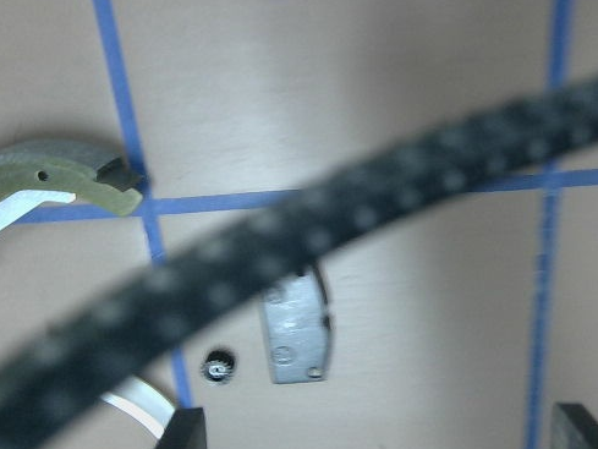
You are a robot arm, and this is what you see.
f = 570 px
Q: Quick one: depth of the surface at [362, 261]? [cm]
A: roughly 35cm
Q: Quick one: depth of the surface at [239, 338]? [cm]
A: roughly 38cm
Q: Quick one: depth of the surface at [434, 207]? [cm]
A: roughly 33cm
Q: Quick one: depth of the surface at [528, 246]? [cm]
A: roughly 33cm
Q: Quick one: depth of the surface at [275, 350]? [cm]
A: roughly 37cm
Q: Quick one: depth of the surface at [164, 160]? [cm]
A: roughly 34cm
